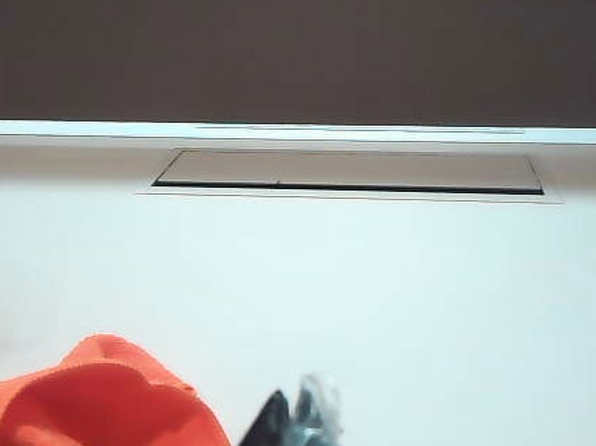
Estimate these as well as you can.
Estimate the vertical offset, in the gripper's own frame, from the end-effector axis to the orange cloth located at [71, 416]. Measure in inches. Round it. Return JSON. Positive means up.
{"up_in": -6}
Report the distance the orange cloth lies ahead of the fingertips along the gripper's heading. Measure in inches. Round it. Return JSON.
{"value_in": 4}
